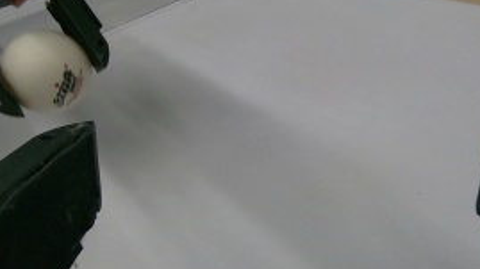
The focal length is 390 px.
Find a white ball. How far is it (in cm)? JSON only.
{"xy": [45, 70], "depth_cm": 17.3}
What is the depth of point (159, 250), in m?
0.198
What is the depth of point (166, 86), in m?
0.326
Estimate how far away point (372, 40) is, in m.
0.347
